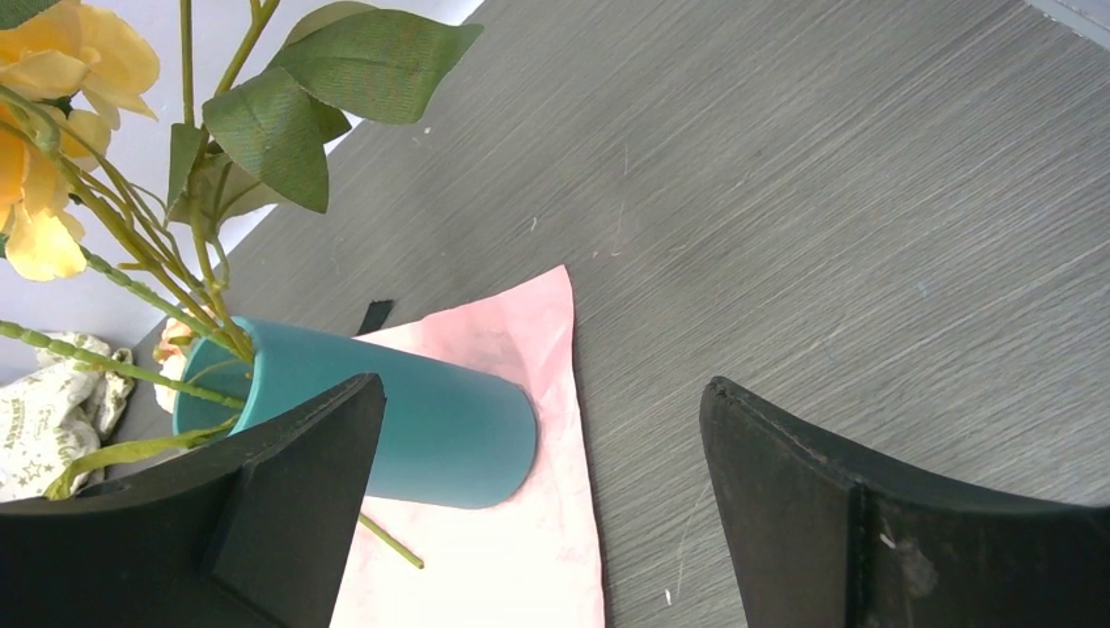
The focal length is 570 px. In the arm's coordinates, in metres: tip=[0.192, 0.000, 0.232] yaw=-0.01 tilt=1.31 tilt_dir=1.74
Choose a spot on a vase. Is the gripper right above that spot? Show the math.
Vase: pixel (456, 444)
Spot straight below the gripper: (756, 474)
Error right in the picture ≈ -0.152 m
Error up in the picture ≈ 0.019 m
Picture right, in the arm's axes = (cos(yaw), sin(yaw)) = (cos(-0.01), sin(-0.01)) = (1.000, -0.010)
Picture up, in the arm's axes = (-sin(yaw), cos(yaw)) = (0.010, 1.000)
Move = error right * picture right + error up * picture up = -0.152 * (1.000, -0.010) + 0.019 * (0.010, 1.000) = (-0.152, 0.021) m
Target = tip + move = (0.192, 0.000) + (-0.152, 0.021) = (0.040, 0.021) m
Distance to move = sqrt((-0.152)^2 + 0.021^2) = 0.153 m
Lined up (within 0.02 m)? 0.153 >= 0.02, so no
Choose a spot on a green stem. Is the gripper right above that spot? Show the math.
Green stem: pixel (206, 395)
Spot straight below the gripper: (756, 474)
Error right in the picture ≈ -0.206 m
Error up in the picture ≈ 0.031 m
Picture right, in the arm's axes = (cos(yaw), sin(yaw)) = (cos(-0.01), sin(-0.01)) = (1.000, -0.010)
Picture up, in the arm's axes = (-sin(yaw), cos(yaw)) = (0.010, 1.000)
Move = error right * picture right + error up * picture up = -0.206 * (1.000, -0.010) + 0.031 * (0.010, 1.000) = (-0.206, 0.033) m
Target = tip + move = (0.192, 0.000) + (-0.206, 0.033) = (-0.014, 0.033) m
Distance to move = sqrt((-0.206)^2 + 0.033^2) = 0.209 m
Lined up (within 0.02 m)? 0.209 >= 0.02, so no
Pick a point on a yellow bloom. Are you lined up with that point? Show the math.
Yellow bloom: pixel (117, 52)
Spot straight below the gripper: (756, 474)
Error right in the picture ≈ -0.101 m
Error up in the picture ≈ 0.103 m
Picture right, in the arm's axes = (cos(yaw), sin(yaw)) = (cos(-0.01), sin(-0.01)) = (1.000, -0.010)
Picture up, in the arm's axes = (-sin(yaw), cos(yaw)) = (0.010, 1.000)
Move = error right * picture right + error up * picture up = -0.101 * (1.000, -0.010) + 0.103 * (0.010, 1.000) = (-0.100, 0.104) m
Target = tip + move = (0.192, 0.000) + (-0.100, 0.104) = (0.092, 0.104) m
Distance to move = sqrt((-0.100)^2 + 0.104^2) = 0.144 m
Lined up (within 0.02 m)? 0.144 >= 0.02, so no
